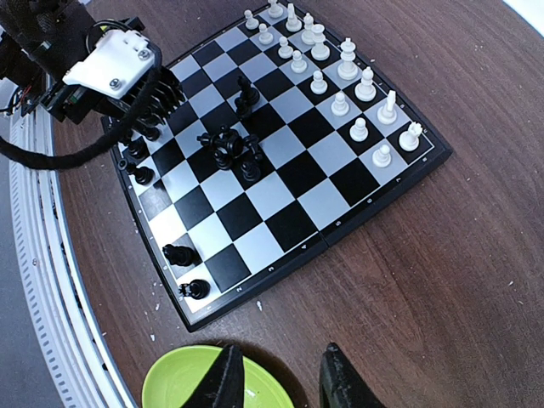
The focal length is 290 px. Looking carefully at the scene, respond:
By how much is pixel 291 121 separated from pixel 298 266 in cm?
12.7

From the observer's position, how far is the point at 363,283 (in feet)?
0.742

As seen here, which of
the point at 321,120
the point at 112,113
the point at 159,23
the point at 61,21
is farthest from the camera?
the point at 159,23

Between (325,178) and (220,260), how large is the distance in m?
0.111

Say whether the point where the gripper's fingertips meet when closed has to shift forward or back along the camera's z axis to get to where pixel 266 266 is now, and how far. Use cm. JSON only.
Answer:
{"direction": "forward", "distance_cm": 13.6}

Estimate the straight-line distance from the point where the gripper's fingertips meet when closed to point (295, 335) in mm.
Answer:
146

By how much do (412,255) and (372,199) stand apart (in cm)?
6.0

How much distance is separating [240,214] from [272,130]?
81mm

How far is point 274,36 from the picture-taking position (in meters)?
0.287

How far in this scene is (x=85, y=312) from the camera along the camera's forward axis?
0.266 metres

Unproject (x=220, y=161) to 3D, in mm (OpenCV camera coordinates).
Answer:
(-49, -35, 249)

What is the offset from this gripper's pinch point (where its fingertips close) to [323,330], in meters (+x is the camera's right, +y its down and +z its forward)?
(0.037, 0.052, 0.130)

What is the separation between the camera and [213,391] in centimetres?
6.3

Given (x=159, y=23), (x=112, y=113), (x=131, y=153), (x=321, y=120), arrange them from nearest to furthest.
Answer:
(x=112, y=113), (x=321, y=120), (x=131, y=153), (x=159, y=23)

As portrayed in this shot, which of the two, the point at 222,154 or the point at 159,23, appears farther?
the point at 159,23

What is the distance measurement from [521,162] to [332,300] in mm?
237

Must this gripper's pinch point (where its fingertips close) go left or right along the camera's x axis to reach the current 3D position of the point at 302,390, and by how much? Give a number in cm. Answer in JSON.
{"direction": "right", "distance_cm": 2.0}

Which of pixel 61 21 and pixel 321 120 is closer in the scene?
pixel 61 21

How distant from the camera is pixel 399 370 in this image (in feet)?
0.659

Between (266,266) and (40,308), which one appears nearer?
(266,266)

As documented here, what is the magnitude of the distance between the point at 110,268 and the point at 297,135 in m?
0.239

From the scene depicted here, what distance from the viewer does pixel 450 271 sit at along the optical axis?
21.3 cm

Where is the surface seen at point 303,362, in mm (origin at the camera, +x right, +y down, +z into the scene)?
(23, 136, 218)

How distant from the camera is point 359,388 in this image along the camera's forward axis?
2.45 inches

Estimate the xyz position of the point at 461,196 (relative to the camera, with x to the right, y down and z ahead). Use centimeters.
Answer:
(16.9, -0.5, 22.6)

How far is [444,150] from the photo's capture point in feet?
0.734

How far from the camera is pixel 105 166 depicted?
0.308m
